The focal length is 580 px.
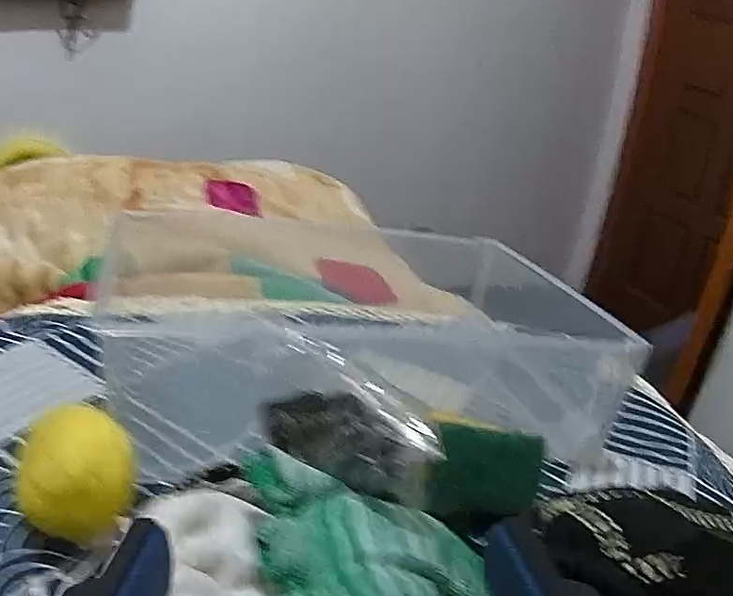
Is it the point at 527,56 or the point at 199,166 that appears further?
the point at 527,56

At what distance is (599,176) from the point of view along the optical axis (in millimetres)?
2304

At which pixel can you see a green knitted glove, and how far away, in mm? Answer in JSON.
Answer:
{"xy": [358, 582], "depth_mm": 124}

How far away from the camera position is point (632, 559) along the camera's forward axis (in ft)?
0.487

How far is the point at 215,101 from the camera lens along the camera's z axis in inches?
59.80

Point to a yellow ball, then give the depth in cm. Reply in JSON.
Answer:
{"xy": [75, 468], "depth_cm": 16.1}

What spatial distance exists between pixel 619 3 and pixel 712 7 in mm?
410

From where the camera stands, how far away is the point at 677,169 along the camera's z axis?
6.448 feet

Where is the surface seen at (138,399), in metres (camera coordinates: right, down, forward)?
(-0.081, 0.035, 0.193)

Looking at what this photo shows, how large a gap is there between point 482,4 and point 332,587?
6.560ft

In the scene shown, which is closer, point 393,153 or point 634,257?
point 393,153

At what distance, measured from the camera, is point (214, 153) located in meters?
1.582

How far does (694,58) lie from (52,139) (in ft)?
7.188

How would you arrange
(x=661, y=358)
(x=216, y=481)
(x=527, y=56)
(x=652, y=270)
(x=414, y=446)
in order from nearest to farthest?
(x=414, y=446), (x=216, y=481), (x=661, y=358), (x=527, y=56), (x=652, y=270)

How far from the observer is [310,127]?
1.687 meters

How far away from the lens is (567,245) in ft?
7.935

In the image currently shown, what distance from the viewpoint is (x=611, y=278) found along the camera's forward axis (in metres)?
2.275

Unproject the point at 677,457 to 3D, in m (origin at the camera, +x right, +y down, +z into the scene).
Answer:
(0.191, 0.089, 0.305)

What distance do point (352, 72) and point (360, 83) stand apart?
4.4 centimetres

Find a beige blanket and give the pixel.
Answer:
[141,214]
